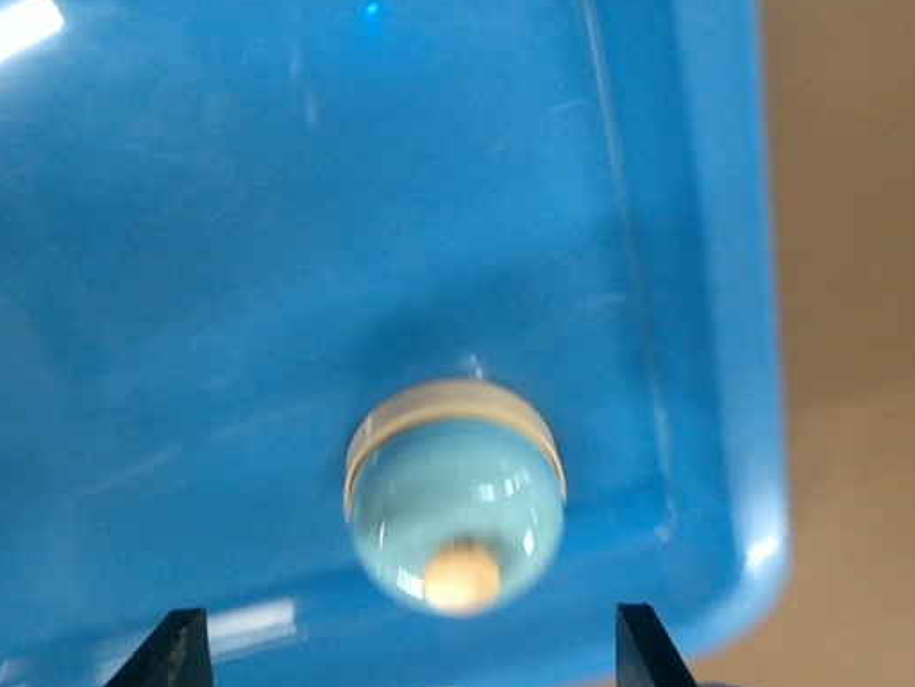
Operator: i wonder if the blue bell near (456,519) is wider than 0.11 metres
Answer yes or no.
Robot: no
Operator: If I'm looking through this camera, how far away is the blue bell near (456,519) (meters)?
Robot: 0.174 metres
